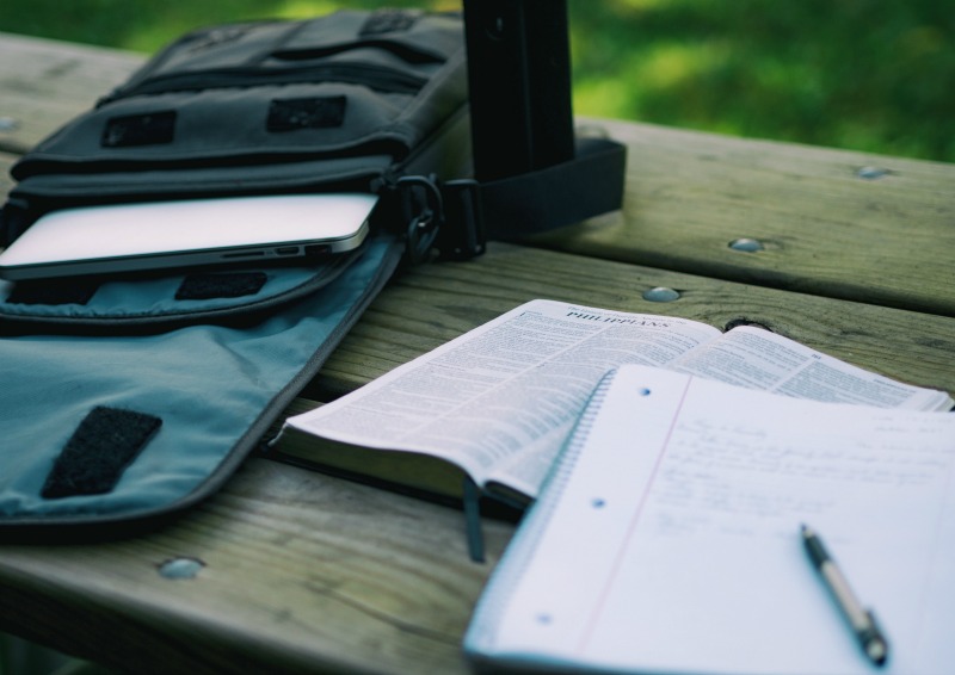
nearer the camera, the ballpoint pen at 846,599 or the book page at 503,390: ballpoint pen
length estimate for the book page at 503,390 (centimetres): 25.0
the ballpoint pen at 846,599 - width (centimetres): 0.9
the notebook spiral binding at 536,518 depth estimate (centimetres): 83.4
